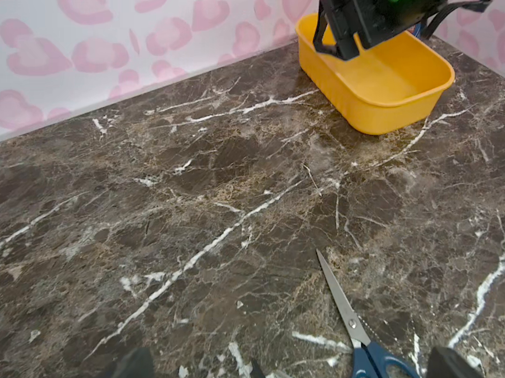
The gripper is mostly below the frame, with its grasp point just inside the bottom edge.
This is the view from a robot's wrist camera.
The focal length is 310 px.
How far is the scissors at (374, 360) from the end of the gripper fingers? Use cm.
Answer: Approximately 21.6 centimetres
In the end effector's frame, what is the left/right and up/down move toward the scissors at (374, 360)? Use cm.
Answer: 7.6 centimetres to the right, then 16.5 centimetres down
